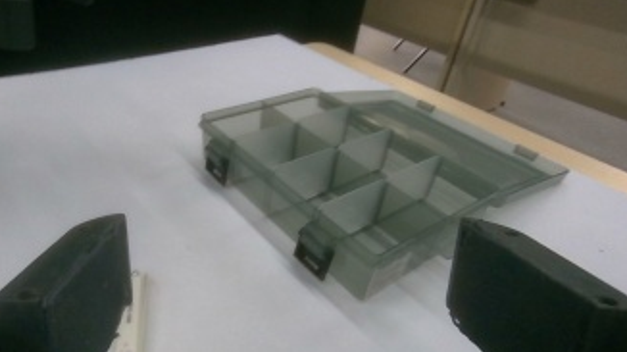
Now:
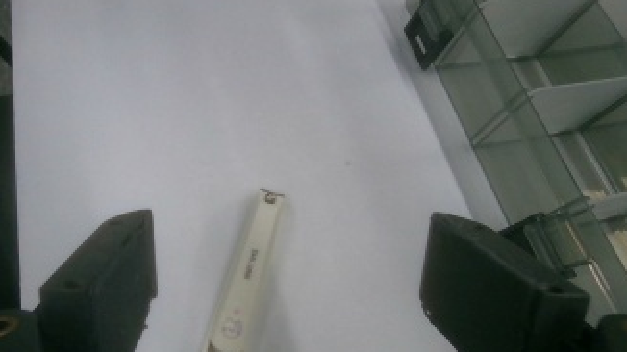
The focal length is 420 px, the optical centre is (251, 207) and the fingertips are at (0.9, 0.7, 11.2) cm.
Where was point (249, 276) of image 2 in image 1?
[129, 321]
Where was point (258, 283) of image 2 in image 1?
[137, 326]
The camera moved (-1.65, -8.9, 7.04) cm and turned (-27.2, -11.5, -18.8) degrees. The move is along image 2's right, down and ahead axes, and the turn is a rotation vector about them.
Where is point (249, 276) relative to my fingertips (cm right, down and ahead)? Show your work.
Match in image 1: (129, 321)
Lens distortion: small
With the camera's turn undone = (129, 321) rotated by (27.2, 11.5, 18.8) degrees = (220, 90)
Disparity in y = 90 - 276 = -186 px
Pixels from centre = 90 - 207 = -117 px
Depth = (focal length * move down - pixels from centre * move ahead) / disparity = (420 * (-8.9) - (-117) * 7.04) / (-186) = (-3738 - (-823.68)) / (-186) = -2914.32 / (-186) = 15.7 cm
Right of the camera = (x - centre x) * depth / focal length = (249 - 251) * 15.7 / 420 = -0.1 cm
Down from the camera = (y - centre y) * depth / focal length = (276 - 207) * 15.7 / 420 = 2.6 cm
From the fingertips = (right, down, depth) - fingertips = (-0.1, 2.6, 15.7) - (0.9, 0.7, 11.2) = (-1.0, 1.9, 4.5) cm
Between the fingers? no
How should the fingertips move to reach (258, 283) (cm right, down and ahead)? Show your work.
Match in image 1: (137, 326)
Lens distortion: small
With the camera's turn undone = (137, 326) rotated by (27.2, 11.5, 18.8) degrees = (226, 97)
Disparity in y = 97 - 283 = -186 px
Pixels from centre = 97 - 207 = -110 px
Depth = (focal length * move down - pixels from centre * move ahead) / disparity = (420 * (-8.9) - (-110) * 7.04) / (-186) = (-3738 - (-774.4)) / (-186) = -2963.6 / (-186) = 15.9 cm
Right of the camera = (x - centre x) * depth / focal length = (258 - 251) * 15.9 / 420 = 0.3 cm
Down from the camera = (y - centre y) * depth / focal length = (283 - 207) * 15.9 / 420 = 2.9 cm
From the fingertips = (right, down, depth) - fingertips = (0.3, 2.9, 15.9) - (0.9, 0.7, 11.2) = (-0.6, 2.2, 4.7) cm
Between the fingers? no
